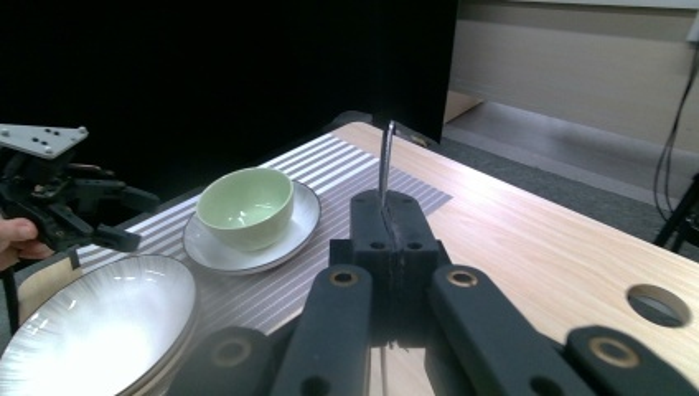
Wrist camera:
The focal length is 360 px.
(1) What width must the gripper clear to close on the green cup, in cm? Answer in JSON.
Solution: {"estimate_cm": 11.9}
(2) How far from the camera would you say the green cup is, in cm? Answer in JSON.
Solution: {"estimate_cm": 49.8}
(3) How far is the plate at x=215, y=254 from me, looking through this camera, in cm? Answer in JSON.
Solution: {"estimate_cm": 45.8}
